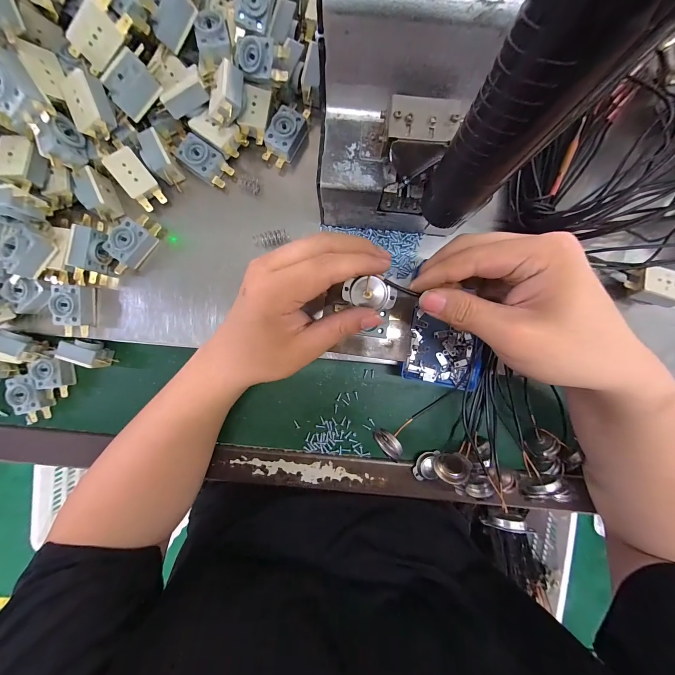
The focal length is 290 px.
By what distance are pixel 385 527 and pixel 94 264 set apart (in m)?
0.375

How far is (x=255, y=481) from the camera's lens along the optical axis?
301mm

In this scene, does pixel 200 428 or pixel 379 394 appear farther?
pixel 379 394

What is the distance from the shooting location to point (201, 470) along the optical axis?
27.5cm

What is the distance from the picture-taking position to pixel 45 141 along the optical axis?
0.228 m

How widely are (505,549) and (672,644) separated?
2.378 feet

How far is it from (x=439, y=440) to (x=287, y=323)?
0.219 m

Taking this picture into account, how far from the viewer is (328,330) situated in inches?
7.46

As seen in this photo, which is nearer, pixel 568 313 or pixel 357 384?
pixel 568 313

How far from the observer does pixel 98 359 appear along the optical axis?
283 millimetres

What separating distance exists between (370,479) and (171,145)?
0.388 m

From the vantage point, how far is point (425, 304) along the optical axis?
182 millimetres

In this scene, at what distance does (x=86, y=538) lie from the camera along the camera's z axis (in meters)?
0.227

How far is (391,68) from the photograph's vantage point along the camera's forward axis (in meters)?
0.168

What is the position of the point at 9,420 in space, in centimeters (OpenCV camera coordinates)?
(-35.8, 9.0, 31.3)

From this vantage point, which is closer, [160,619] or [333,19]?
[333,19]

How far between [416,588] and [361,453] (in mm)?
118

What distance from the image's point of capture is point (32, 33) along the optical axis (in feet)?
0.750

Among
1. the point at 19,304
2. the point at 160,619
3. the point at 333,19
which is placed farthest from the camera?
the point at 19,304

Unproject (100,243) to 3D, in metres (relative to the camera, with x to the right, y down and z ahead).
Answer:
(-0.215, -0.085, 0.260)

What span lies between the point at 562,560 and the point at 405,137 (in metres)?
1.121

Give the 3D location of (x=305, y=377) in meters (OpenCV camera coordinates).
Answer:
(-0.034, 0.042, 0.304)

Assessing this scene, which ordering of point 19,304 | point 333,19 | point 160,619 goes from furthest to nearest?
1. point 19,304
2. point 160,619
3. point 333,19
